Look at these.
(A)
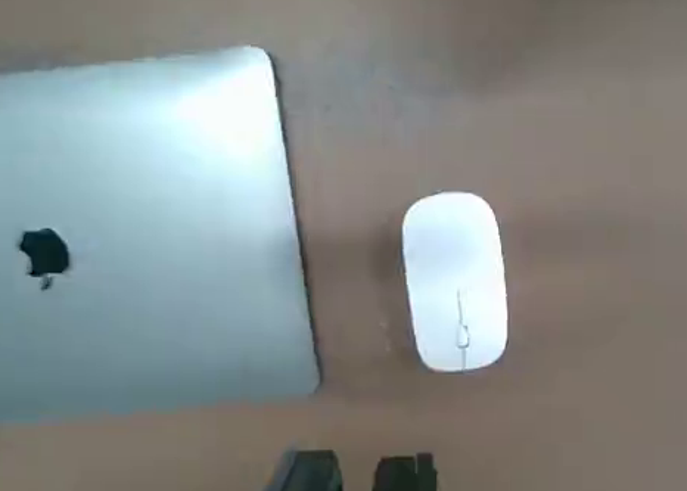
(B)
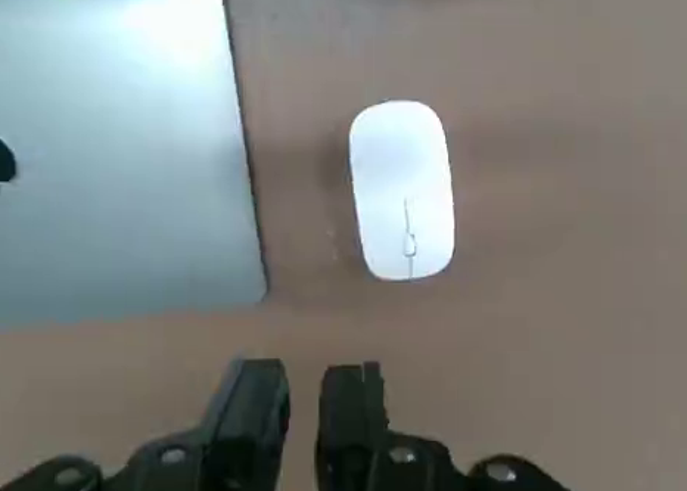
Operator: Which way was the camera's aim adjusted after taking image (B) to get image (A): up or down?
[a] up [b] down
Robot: [a] up
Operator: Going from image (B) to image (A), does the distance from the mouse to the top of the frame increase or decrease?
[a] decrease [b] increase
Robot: [b] increase
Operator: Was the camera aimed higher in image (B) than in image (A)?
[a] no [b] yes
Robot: [a] no
